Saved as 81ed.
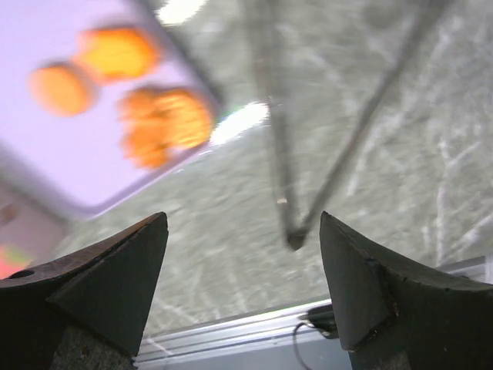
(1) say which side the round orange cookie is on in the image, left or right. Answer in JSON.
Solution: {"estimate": "left"}
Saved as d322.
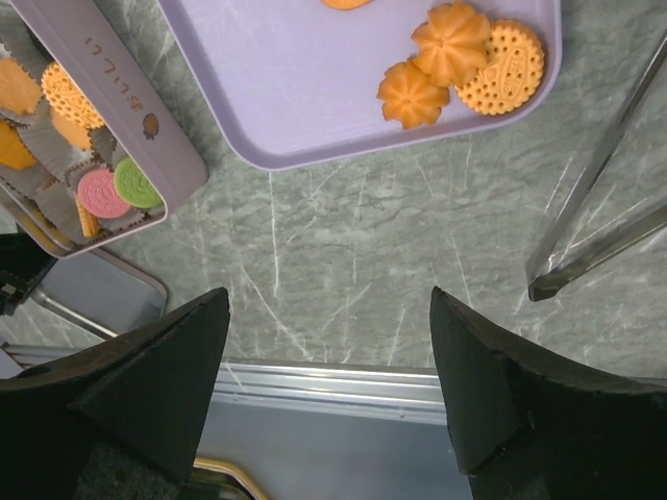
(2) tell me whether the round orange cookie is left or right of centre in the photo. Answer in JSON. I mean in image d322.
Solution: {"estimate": "right"}
